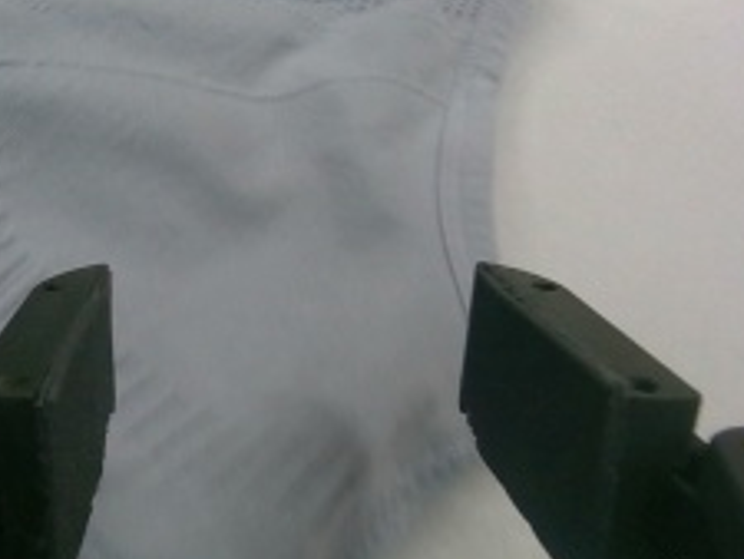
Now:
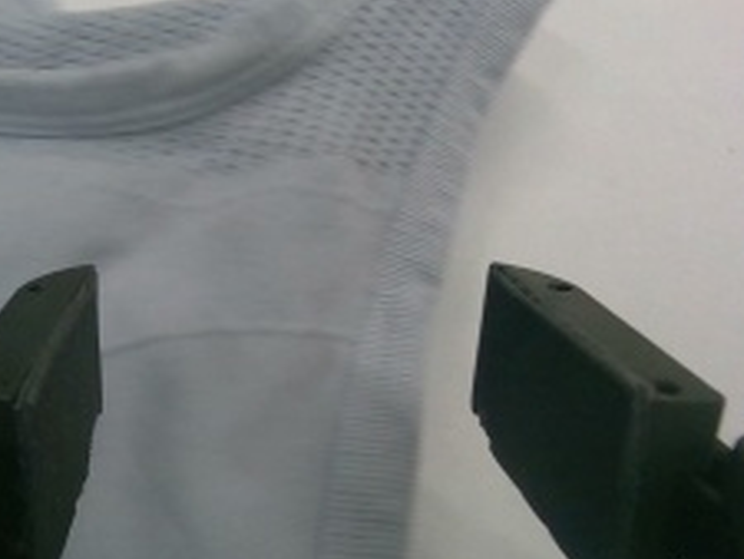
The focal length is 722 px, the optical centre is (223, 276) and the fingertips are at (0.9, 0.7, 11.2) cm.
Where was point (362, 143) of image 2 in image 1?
out of view
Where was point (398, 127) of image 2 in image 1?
out of view
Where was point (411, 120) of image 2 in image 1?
out of view
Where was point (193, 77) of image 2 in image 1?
out of view
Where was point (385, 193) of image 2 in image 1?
[461, 29]
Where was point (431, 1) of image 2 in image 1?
out of view
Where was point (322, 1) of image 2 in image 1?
out of view
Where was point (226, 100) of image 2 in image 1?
out of view
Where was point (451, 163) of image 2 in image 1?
[503, 17]
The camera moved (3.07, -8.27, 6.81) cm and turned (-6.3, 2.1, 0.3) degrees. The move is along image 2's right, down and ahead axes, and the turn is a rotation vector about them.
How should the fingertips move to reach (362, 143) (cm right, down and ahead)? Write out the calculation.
Same point in image 1: out of view, so can't triangulate
Depth by eye ≈ 16.6 cm
Right of the camera = (x - centre x) * depth / focal length = (362 - 223) * 16.6 / 722 = 3.2 cm
Down from the camera = (y - centre y) * depth / focal length = (143 - 276) * 16.6 / 722 = -3.1 cm
Offset = (right, down, depth) - fingertips = (3.2, -3.1, 16.6) - (0.9, 0.7, 11.2) = (2.3, -3.8, 5.4) cm
Between the fingers? no
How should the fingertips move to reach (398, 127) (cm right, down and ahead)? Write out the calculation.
Same point in image 1: out of view, so can't triangulate
Depth by eye ≈ 16.5 cm
Right of the camera = (x - centre x) * depth / focal length = (398 - 223) * 16.5 / 722 = 4.0 cm
Down from the camera = (y - centre y) * depth / focal length = (127 - 276) * 16.5 / 722 = -3.4 cm
Offset = (right, down, depth) - fingertips = (4.0, -3.4, 16.5) - (0.9, 0.7, 11.2) = (3.1, -4.1, 5.3) cm
Between the fingers? no
